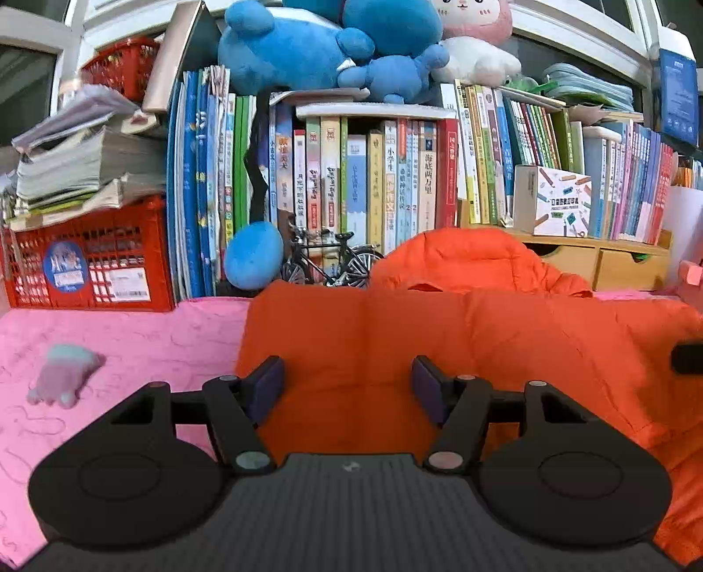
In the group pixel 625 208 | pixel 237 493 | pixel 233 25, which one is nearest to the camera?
pixel 237 493

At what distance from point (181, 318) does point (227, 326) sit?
2.51 inches

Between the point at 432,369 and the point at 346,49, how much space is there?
0.390 meters

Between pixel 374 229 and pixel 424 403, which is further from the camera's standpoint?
pixel 374 229

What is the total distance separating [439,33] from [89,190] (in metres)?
0.471

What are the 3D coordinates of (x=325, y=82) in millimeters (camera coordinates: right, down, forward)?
(-31, -252, 356)

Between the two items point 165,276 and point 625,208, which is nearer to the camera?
point 165,276

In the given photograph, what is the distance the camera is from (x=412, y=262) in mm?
373

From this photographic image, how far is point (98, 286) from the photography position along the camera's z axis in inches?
13.63

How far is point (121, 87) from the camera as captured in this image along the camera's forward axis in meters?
0.287

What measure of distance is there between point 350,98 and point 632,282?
53.7 cm

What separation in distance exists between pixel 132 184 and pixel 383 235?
1.013ft

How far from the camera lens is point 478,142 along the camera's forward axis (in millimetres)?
415

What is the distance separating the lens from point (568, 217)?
15.23 inches

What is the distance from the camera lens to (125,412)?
2.73 inches

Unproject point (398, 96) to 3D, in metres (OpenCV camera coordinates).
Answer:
(0.061, -0.238, 0.365)

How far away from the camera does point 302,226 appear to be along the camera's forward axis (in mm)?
399

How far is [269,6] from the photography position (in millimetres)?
335

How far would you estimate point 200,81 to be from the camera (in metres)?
0.296

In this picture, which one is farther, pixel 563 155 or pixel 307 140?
pixel 563 155

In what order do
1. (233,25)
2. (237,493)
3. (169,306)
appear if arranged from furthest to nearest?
(169,306) > (233,25) > (237,493)

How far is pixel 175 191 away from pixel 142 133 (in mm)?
93

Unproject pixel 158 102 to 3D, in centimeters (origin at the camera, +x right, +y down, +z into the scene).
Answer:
(-21.9, -20.9, 28.7)
